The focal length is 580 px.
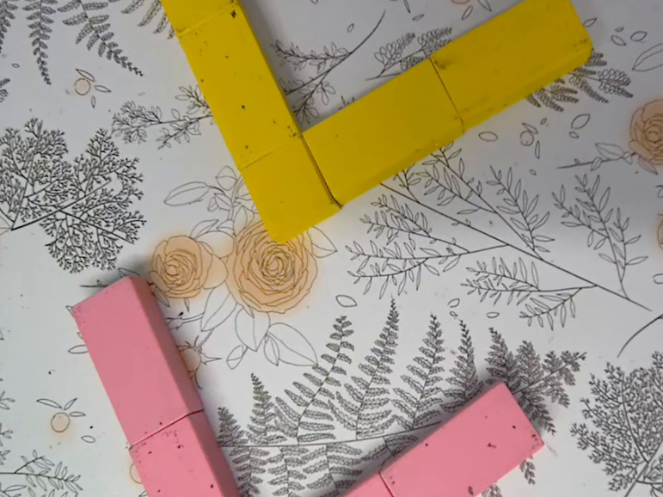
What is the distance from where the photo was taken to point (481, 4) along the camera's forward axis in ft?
0.85

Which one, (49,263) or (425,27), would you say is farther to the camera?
(49,263)

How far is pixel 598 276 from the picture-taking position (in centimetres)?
23.2

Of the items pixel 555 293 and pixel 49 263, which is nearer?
pixel 555 293

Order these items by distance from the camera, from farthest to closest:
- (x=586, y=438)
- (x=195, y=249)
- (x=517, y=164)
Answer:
(x=195, y=249) → (x=517, y=164) → (x=586, y=438)

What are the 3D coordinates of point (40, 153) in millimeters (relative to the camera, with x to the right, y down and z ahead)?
(-130, -39, 292)

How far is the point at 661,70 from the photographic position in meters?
0.24

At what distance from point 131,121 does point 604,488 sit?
0.26 metres

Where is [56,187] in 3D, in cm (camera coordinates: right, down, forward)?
(-12.2, -2.4, 28.8)

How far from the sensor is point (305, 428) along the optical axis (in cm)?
25.0

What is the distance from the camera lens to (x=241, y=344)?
0.26 m

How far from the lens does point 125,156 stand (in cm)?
28.4

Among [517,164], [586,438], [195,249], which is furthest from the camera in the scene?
[195,249]

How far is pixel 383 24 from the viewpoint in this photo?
10.48 inches

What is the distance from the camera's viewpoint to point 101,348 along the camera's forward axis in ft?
0.85

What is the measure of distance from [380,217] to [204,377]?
0.10m

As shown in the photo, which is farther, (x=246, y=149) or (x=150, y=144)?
(x=150, y=144)

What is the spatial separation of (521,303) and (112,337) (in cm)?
17.4

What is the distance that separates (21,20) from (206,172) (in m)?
0.11

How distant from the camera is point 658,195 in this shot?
0.760ft

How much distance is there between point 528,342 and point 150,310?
0.532 feet

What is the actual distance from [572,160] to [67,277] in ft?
0.76

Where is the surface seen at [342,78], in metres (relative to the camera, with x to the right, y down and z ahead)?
(0.007, -0.070, 0.267)
